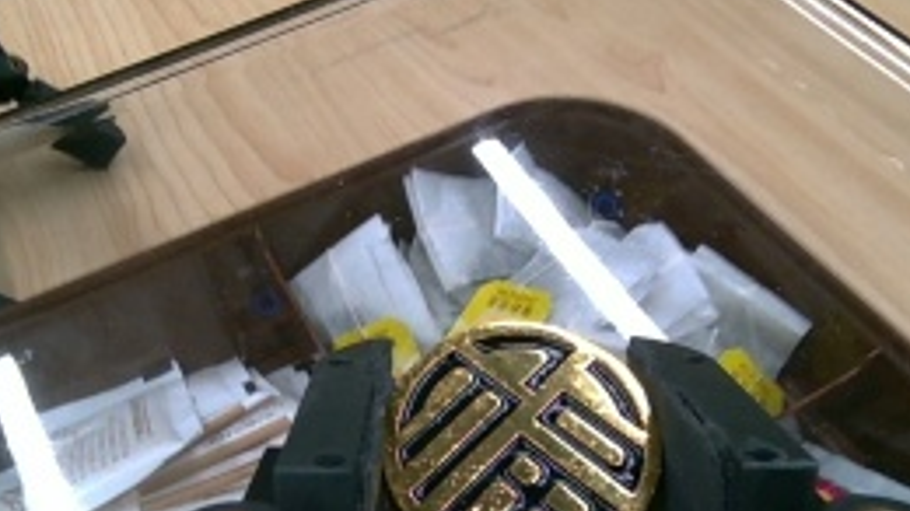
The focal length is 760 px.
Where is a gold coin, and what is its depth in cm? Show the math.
Position in the image: (519, 453)
Endpoints: (390, 443), (659, 461)
Size in pixels = √((659 − 390)² + (461 − 443)²) = 270 px
True size ≈ 3.1 cm
Distance from the camera = focal length × true size / size in pixels = 760 × 3.1 / 270 = 8.7 cm
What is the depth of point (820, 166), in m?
0.315
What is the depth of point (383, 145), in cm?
32.7
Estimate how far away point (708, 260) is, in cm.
22.4
